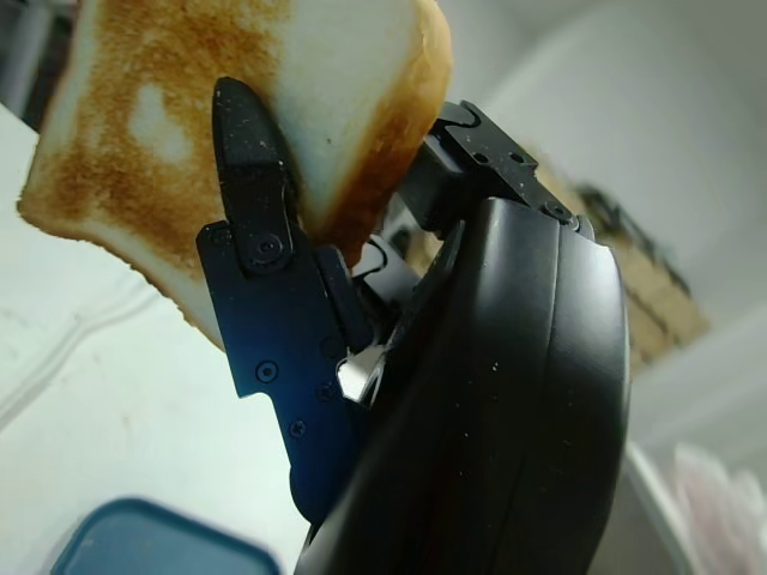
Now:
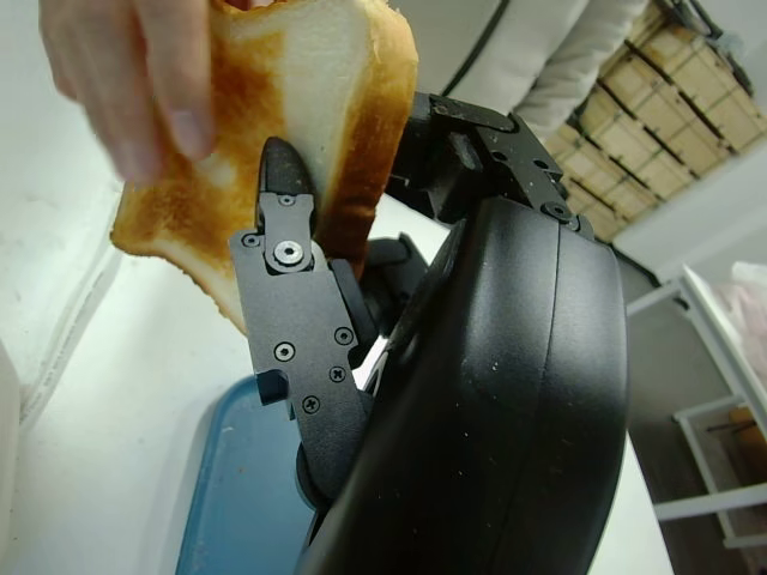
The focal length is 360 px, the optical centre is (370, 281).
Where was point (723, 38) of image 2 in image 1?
[658, 251]
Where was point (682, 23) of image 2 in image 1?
[620, 232]
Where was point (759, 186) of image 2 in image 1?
[708, 377]
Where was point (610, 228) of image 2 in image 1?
hidden
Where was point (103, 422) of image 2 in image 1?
out of view
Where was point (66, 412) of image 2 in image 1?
out of view
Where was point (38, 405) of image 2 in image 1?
out of view
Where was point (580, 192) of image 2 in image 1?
hidden
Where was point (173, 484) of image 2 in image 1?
out of view
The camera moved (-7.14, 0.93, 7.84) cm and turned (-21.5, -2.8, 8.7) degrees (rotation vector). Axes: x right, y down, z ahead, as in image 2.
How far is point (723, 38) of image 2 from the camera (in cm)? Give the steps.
In image 1: (658, 251)
Lens distortion: too large to triangulate
Estimated depth ≈ 205.4 cm
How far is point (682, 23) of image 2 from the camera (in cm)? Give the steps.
In image 1: (620, 232)
Lens distortion: too large to triangulate
Estimated depth ≈ 194.1 cm
